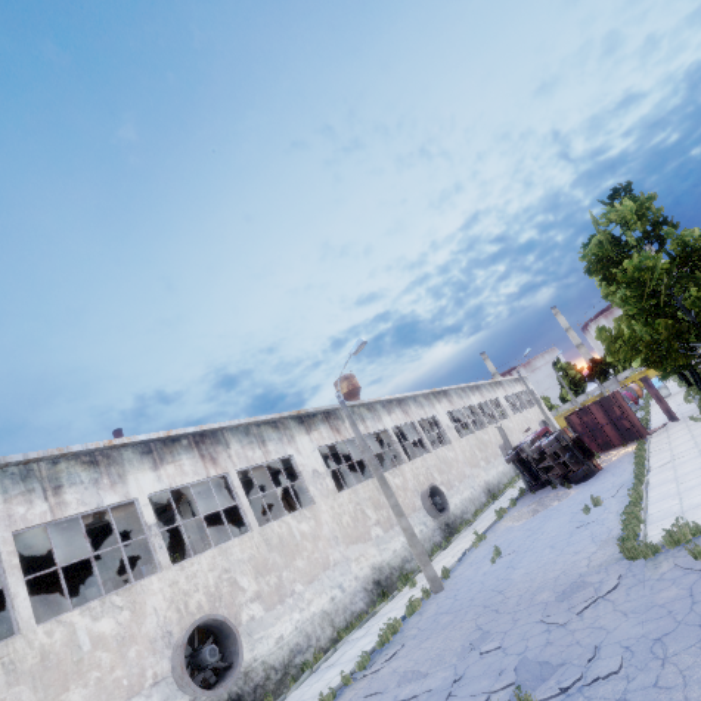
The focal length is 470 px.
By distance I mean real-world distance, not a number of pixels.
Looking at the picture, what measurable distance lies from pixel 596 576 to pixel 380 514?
50.4ft

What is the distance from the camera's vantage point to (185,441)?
19.2 meters

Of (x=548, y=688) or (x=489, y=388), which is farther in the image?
(x=489, y=388)

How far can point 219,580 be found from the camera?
1684 centimetres

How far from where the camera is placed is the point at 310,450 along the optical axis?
80.2 ft

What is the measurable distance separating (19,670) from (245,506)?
28.6 ft

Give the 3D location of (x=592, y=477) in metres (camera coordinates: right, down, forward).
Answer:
(12.56, 6.63, 23.93)

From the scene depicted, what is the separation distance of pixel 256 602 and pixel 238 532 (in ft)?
41.9

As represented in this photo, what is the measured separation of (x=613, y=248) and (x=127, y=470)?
60.1 ft

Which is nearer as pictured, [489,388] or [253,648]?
[253,648]

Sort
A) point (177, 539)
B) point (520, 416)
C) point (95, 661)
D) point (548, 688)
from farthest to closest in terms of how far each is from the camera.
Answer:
point (520, 416) → point (177, 539) → point (95, 661) → point (548, 688)

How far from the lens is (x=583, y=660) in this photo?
802 cm

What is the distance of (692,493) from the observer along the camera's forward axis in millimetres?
13370

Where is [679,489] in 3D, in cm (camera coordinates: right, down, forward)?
(1037, 440, 1443)

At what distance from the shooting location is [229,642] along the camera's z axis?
15593 millimetres

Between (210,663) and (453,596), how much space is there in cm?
821

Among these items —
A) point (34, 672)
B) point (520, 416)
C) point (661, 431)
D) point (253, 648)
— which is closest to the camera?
point (34, 672)

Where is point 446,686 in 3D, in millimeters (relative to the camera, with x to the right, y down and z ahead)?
(2020, 7057, 9707)

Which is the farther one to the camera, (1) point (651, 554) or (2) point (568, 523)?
(2) point (568, 523)

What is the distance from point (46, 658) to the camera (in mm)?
12302

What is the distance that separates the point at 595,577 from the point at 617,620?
2738mm

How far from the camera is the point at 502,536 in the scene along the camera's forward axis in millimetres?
21909

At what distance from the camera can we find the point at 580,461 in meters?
24.6
